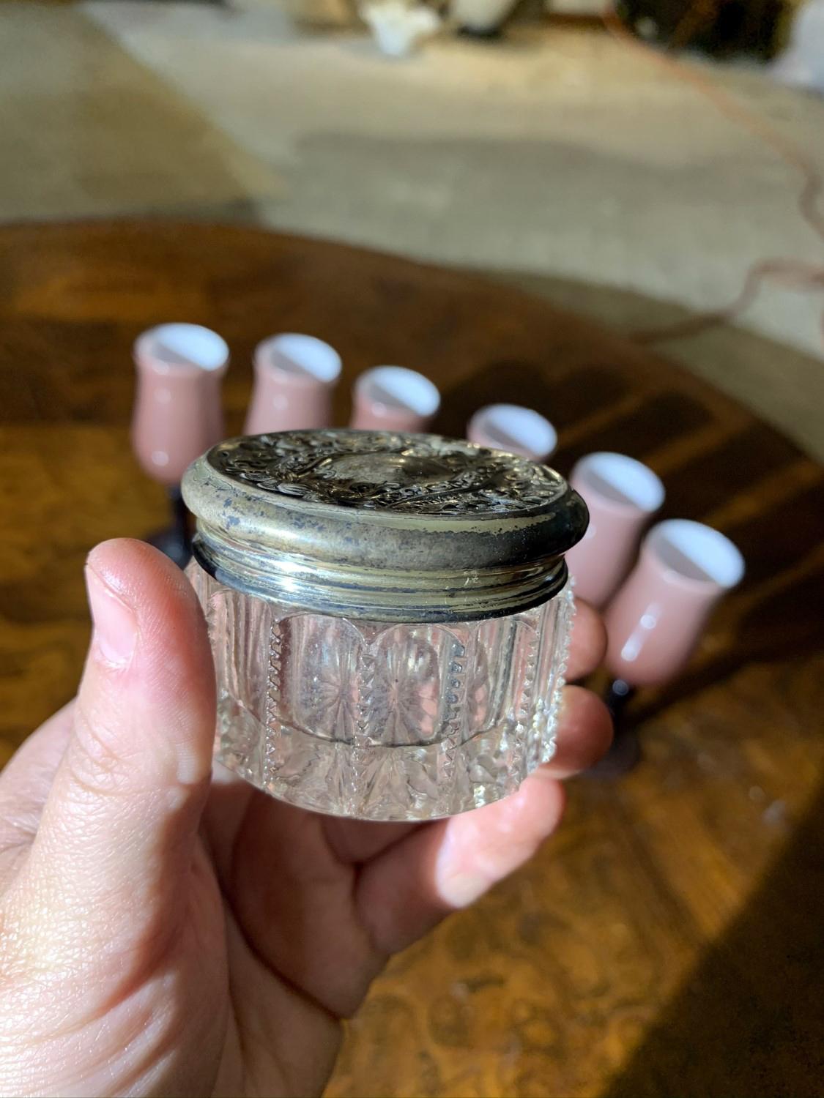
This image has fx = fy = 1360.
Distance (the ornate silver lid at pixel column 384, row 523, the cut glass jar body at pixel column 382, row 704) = 0.053 meters
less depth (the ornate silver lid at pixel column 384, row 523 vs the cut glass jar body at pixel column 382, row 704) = the ornate silver lid
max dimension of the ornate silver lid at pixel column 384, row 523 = 0.074 meters
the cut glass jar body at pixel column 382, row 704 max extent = 0.073 meters
